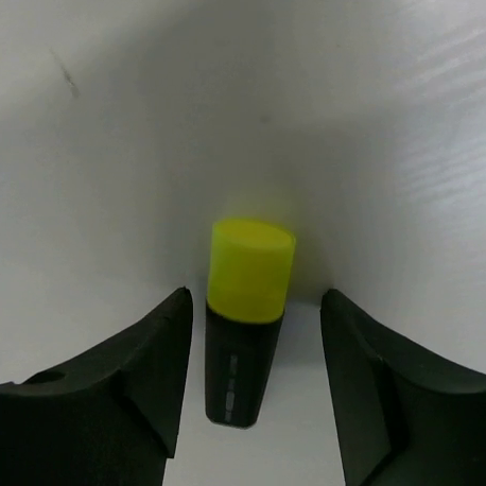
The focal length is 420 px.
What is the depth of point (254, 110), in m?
0.12
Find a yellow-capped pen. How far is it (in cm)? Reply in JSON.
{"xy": [253, 252], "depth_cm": 12.7}
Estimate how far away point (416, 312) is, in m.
0.15
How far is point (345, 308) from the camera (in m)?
0.12
